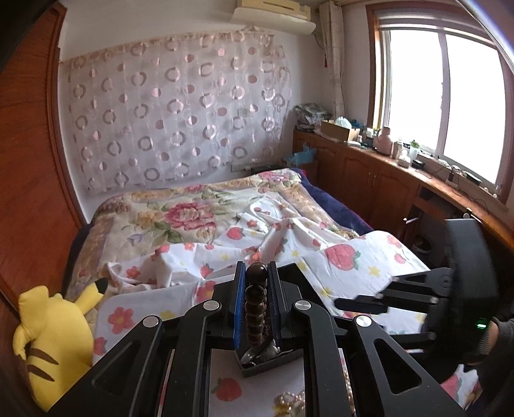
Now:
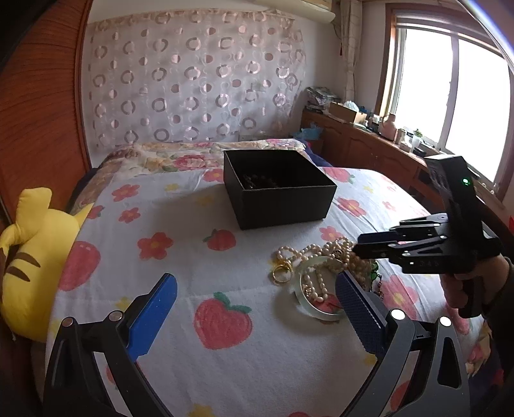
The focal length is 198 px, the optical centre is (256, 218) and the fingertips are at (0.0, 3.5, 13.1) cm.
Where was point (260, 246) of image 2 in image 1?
[264, 392]
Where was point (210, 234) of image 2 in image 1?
[217, 384]
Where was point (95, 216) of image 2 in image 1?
[101, 352]
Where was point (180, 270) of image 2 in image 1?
out of view
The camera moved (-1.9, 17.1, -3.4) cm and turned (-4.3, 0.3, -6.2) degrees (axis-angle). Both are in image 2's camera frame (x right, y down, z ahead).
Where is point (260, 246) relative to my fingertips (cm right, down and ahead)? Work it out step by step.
Same point in image 1: (264, 392)
Lens distortion: too large to triangulate
Estimated depth ≈ 22.3 cm
Right of the camera = (x - centre x) · depth / focal length = (260 - 256) · 22.3 / 198 = 0.5 cm
Down from the camera = (y - centre y) · depth / focal length = (246 - 218) · 22.3 / 198 = 3.2 cm
From the fingertips = (right, down, depth) - fingertips = (0.5, 3.2, 22.3) - (0.0, 3.5, 13.1) = (0.5, -0.3, 9.2) cm
Is that point where the fingertips would close? no
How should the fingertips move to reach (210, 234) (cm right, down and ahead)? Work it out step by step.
Same point in image 1: (217, 384)
Lens distortion: too large to triangulate
Estimated depth ≈ 23.0 cm
Right of the camera ≈ -5.5 cm
Down from the camera ≈ 1.9 cm
From the fingertips = (right, down, depth) - fingertips = (-5.5, 1.9, 23.0) - (0.0, 3.5, 13.1) = (-5.5, -1.6, 9.9) cm
Is that point where the fingertips would close? no
